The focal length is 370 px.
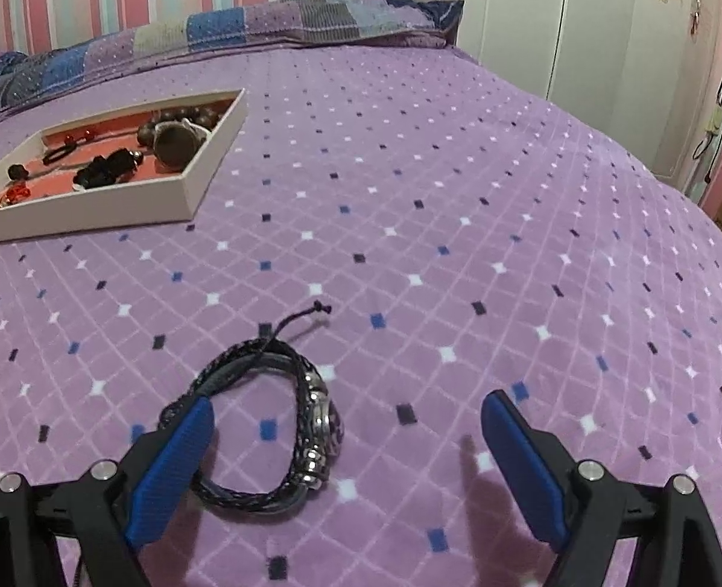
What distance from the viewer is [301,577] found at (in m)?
0.090

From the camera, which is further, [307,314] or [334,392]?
[307,314]

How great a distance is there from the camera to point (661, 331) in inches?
6.78

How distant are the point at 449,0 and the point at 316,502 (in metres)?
1.304

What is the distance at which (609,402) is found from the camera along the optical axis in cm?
13.8

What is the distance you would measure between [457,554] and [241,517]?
7.2 centimetres

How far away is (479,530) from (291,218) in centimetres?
20.5

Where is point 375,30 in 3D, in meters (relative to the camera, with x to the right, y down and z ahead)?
(0.051, -0.768, 0.890)

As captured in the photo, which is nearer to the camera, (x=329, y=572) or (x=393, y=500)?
(x=329, y=572)

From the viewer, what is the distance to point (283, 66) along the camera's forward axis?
2.111ft

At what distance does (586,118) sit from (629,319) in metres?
1.442

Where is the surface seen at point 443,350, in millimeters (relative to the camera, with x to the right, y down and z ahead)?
(37, 25, 160)

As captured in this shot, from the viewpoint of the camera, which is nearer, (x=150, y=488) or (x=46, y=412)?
(x=150, y=488)

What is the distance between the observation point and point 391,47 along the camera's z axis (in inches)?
35.70

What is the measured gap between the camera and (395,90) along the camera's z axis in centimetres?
48.4

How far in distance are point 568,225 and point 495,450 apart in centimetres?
20.6

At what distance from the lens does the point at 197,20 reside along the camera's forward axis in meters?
0.760

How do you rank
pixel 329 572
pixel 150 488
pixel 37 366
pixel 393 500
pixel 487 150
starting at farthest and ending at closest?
1. pixel 487 150
2. pixel 37 366
3. pixel 393 500
4. pixel 329 572
5. pixel 150 488

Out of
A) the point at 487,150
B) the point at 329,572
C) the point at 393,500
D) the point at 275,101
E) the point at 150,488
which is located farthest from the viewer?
the point at 275,101

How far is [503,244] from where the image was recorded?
0.727 ft

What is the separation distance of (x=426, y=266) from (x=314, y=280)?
0.062 metres

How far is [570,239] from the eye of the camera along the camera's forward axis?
9.02 inches

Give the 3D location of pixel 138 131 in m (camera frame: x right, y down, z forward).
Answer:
(-0.244, -0.179, 0.329)
